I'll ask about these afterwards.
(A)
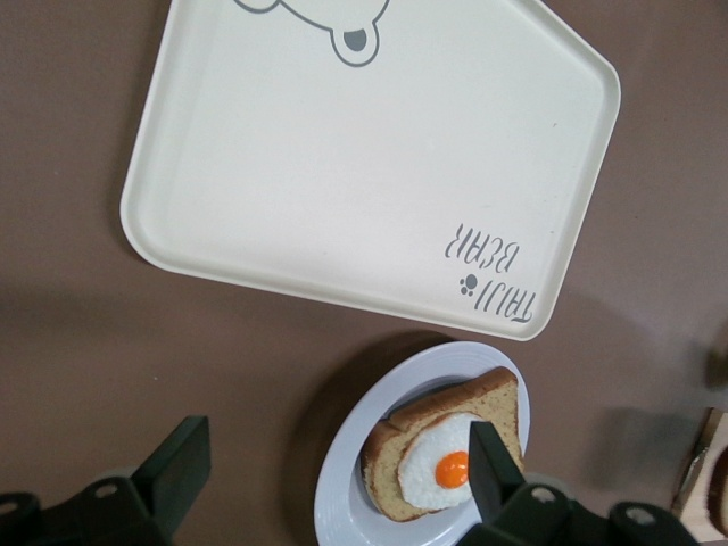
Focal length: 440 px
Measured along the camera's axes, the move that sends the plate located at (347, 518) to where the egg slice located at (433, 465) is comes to 6.8 cm to the right, 3.1 cm up and 2.0 cm forward.
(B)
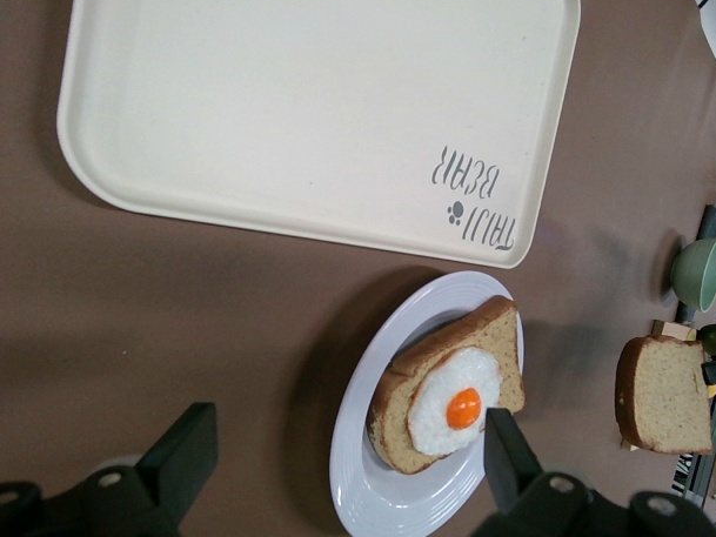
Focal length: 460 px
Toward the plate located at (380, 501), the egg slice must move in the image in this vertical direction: down.
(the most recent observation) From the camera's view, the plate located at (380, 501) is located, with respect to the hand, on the right.
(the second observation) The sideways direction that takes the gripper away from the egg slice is left.
